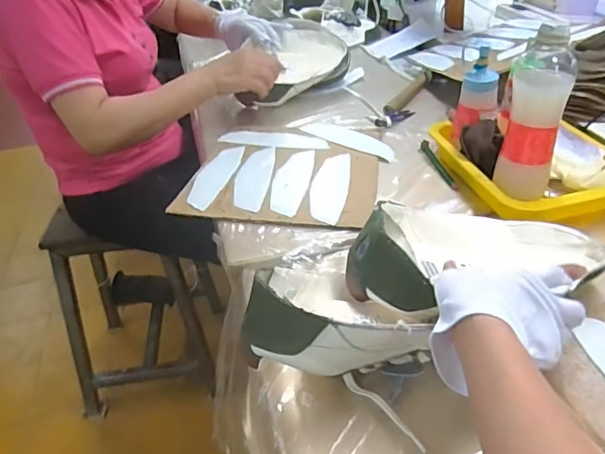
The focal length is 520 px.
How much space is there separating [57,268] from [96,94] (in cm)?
46.0

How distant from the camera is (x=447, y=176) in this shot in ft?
2.35

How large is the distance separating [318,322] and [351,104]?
0.61 m

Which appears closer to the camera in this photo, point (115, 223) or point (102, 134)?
point (102, 134)

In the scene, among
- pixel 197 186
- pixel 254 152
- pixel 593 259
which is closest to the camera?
pixel 593 259

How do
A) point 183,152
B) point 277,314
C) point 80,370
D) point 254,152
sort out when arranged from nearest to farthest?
point 277,314, point 254,152, point 183,152, point 80,370

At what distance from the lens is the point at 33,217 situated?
1.97 meters

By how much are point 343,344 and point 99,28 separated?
678 mm

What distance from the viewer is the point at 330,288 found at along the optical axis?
1.770 feet

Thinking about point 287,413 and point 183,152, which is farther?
point 183,152

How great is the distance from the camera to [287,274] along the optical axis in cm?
52.6

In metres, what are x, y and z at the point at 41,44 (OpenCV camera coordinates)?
(-0.373, -0.262, 0.739)

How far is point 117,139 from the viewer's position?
796 mm

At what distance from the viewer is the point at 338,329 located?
397 millimetres

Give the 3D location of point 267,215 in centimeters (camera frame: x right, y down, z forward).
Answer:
(-4.4, -1.5, 65.6)

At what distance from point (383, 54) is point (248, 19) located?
329 mm

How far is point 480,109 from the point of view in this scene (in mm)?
690

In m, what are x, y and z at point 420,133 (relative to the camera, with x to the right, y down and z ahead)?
(0.187, -0.148, 0.819)

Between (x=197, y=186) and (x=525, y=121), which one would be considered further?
(x=197, y=186)

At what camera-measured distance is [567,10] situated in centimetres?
112.8

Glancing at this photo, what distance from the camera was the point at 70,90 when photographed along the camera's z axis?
73.9cm

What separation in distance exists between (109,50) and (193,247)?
439 millimetres

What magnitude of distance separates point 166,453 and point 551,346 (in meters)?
1.03
